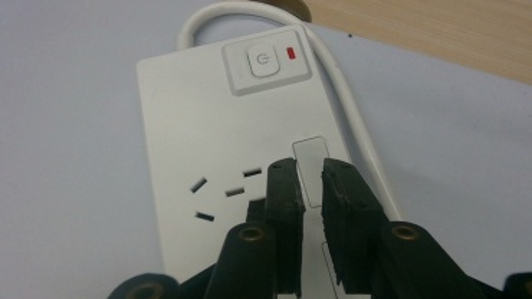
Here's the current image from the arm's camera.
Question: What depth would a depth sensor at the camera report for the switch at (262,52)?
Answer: 14.8 centimetres

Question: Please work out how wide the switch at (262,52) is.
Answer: 1.2 centimetres

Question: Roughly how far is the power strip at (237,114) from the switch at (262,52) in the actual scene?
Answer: 3.3 centimetres

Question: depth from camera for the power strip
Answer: 14.1 centimetres

